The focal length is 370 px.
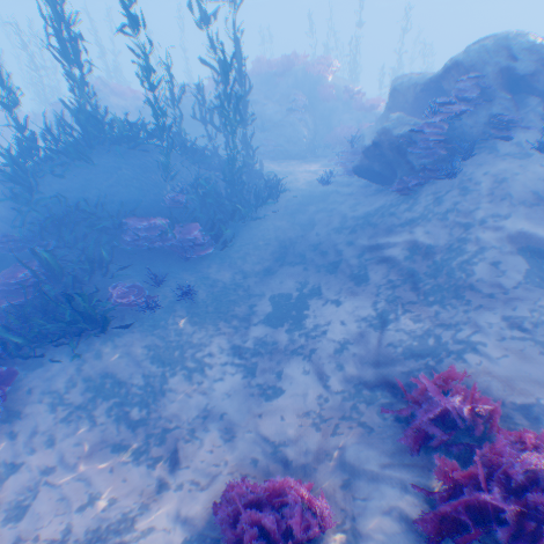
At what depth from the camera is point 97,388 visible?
26.1 feet

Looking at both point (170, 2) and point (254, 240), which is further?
point (170, 2)

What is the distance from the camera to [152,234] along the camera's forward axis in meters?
11.0

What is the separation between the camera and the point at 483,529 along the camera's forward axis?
3.76m

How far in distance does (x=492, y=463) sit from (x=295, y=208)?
9554mm

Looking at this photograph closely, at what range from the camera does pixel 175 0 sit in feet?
209

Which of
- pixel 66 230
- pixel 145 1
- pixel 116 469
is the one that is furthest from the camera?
pixel 145 1

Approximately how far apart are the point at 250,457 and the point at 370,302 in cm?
401

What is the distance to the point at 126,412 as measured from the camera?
756cm

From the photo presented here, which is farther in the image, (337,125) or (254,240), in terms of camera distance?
(337,125)

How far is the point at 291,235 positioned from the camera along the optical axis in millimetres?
10936

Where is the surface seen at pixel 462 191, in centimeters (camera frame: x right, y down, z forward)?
(462, -192, 873)

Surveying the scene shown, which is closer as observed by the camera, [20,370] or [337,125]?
[20,370]

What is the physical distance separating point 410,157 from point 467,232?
3147 mm

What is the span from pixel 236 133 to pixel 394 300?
7533 mm

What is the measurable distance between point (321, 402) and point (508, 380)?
10.4 ft

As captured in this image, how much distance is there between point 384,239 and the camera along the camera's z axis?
29.8 feet

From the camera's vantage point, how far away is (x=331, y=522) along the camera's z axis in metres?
4.58

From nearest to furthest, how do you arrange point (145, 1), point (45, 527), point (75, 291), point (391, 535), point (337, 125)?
point (391, 535) → point (45, 527) → point (75, 291) → point (337, 125) → point (145, 1)

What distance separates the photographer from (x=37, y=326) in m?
8.66

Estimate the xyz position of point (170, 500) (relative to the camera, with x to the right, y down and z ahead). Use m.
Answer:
(-1.58, 3.63, 5.77)

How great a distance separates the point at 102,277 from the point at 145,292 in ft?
4.66

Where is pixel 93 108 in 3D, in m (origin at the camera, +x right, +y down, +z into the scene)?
(-5.48, -5.02, 12.40)
